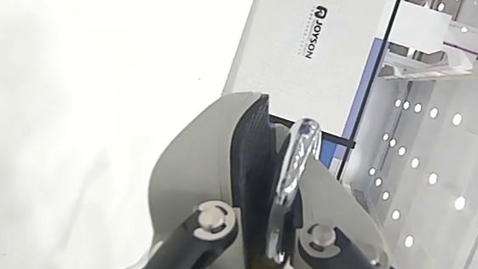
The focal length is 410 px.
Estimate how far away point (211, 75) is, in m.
0.576
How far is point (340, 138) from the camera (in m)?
3.000
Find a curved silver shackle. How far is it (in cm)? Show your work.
Location: (305, 137)
Edge pixels: (271, 264), (310, 119)
Apparent size = √((310 − 271)² + (264 − 119)²) = 150 px
Actual size ≈ 4.5 cm
Depth = focal length × actual size ÷ apparent size = 410 × 4.5 ÷ 150 = 12.3 cm
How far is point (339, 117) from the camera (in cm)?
296.9
